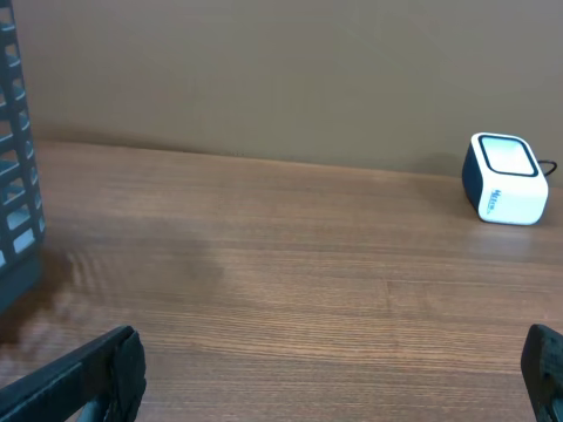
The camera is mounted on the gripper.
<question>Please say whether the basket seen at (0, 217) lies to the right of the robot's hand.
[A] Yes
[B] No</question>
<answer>[B]</answer>
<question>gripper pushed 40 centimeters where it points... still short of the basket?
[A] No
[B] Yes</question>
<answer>[A]</answer>
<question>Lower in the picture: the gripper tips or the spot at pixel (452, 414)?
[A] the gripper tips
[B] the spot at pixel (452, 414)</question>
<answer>[B]</answer>
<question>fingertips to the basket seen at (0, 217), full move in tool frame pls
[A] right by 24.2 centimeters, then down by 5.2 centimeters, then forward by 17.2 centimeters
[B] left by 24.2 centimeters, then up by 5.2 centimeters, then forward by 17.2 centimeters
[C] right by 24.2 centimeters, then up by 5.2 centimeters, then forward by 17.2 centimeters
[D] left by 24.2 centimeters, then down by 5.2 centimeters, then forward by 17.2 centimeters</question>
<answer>[D]</answer>
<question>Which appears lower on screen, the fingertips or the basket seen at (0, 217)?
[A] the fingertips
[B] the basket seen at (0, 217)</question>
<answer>[A]</answer>
